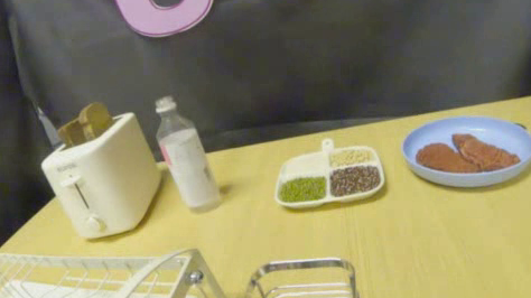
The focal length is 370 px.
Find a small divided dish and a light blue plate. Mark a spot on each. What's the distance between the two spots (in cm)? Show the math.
Small divided dish: pixel (334, 176), depth ~ 54.4 cm
Light blue plate: pixel (497, 131), depth ~ 54.3 cm
Offset in the image plane ~ 29.2 cm
Depth offset = 54.4 - 54.3 = 0.1 cm
Total distance = sqrt(offset in the image plane**2 + depth offset**2) = sqrt(29.2**2 + 0.1**2) = 29.2 cm
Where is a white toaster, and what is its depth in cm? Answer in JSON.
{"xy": [104, 176], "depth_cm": 52.3}
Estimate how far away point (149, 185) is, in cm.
64.4
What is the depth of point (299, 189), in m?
0.536
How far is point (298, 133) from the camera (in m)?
0.897
